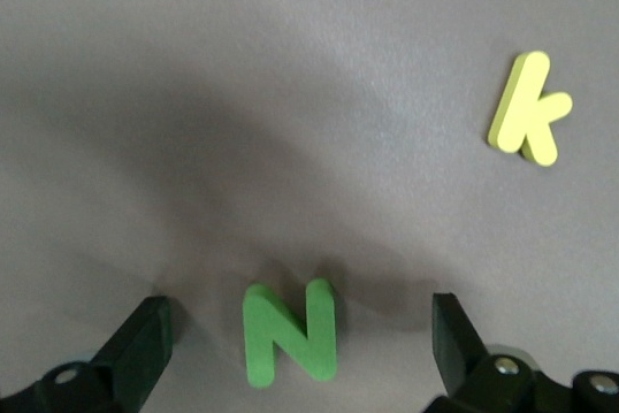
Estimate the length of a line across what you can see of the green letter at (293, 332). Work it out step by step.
Real size ≈ 2.8 cm
Edge pixels: (245, 336), (334, 329)
Size in pixels = sqrt((334 - 245)^2 + (336 - 329)^2) = 89 px
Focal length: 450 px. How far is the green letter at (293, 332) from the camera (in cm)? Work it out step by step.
Depth = focal length * real size / size in pixels = 450 * 2.8 / 89 = 14.2 cm
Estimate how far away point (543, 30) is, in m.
0.148
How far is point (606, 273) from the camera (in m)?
0.159
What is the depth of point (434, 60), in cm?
14.5
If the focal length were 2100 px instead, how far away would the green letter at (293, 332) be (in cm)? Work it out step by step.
Depth = focal length * real size / size in pixels = 2100 * 2.8 / 89 = 66.1 cm
